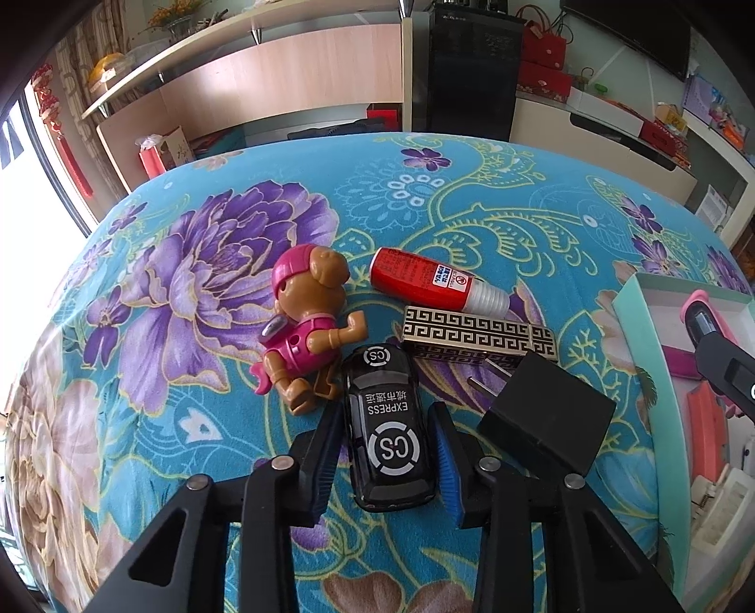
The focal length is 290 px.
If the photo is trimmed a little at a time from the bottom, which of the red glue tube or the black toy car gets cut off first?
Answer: The black toy car
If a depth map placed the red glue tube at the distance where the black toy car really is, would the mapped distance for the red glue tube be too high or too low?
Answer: Too low
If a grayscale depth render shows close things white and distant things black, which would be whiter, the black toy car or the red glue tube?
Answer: The black toy car
